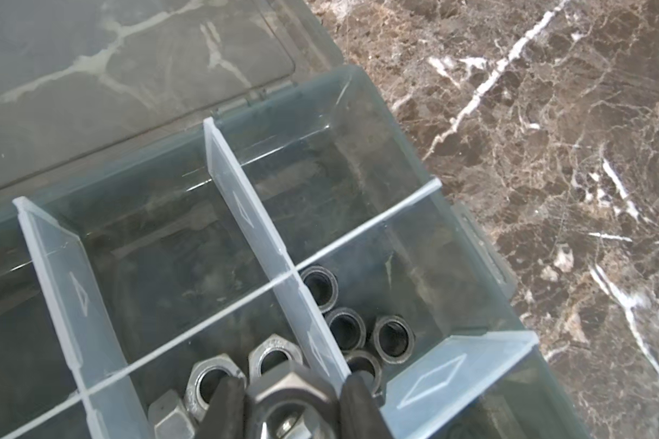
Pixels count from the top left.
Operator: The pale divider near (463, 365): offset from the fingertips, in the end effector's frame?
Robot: 2.7 inches right; 1.5 inches down; 1.5 inches forward.
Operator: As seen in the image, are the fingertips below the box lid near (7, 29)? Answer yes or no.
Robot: Yes.
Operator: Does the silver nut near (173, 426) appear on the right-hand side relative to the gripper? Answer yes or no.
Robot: No.
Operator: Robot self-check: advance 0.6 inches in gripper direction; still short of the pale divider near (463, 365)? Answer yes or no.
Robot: Yes.
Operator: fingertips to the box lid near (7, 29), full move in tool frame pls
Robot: 6.2 inches left; 2.8 inches up; 6.2 inches forward.
